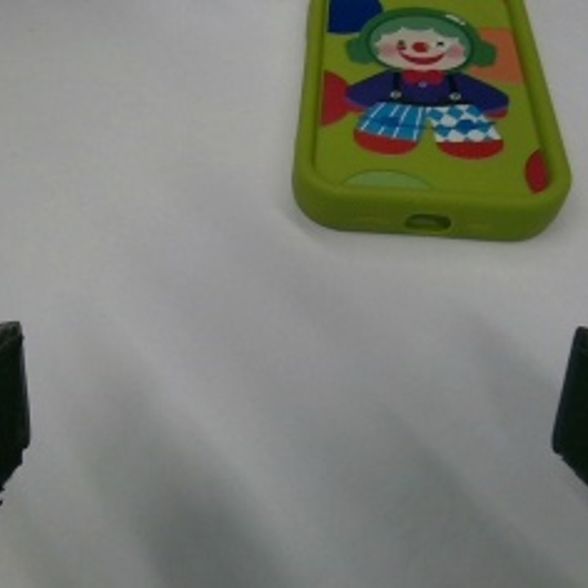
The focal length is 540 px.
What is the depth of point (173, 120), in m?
0.187
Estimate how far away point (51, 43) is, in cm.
21.9
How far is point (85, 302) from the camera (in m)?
0.150
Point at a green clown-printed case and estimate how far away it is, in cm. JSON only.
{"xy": [432, 158], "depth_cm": 15.4}
